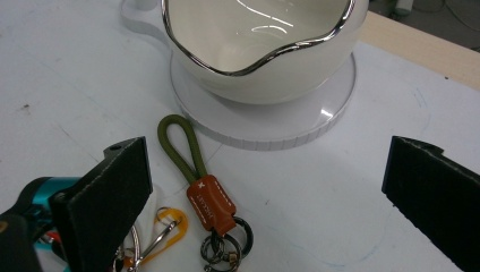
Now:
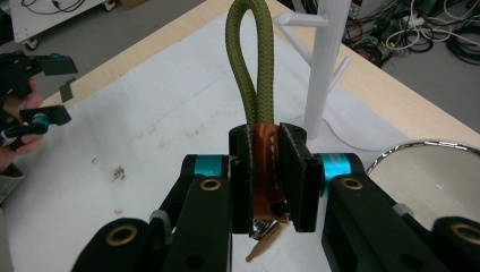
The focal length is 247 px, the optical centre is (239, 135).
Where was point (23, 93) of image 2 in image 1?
out of view
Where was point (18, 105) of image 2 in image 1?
out of view
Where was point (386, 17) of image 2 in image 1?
out of view
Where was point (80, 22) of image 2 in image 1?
out of view
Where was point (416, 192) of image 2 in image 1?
[259, 21]
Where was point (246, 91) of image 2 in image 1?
moved
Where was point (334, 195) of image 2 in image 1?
on the gripper
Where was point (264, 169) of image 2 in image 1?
moved
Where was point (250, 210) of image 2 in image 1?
on the gripper
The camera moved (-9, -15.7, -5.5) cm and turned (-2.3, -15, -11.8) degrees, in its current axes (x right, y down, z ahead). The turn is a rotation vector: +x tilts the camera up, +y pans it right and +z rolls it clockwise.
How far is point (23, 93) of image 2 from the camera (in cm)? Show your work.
Same point in image 1: out of view, so can't triangulate
Estimated depth ≈ 30.6 cm
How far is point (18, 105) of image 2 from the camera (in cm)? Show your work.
Same point in image 1: out of view, so can't triangulate
Estimated depth ≈ 29.4 cm
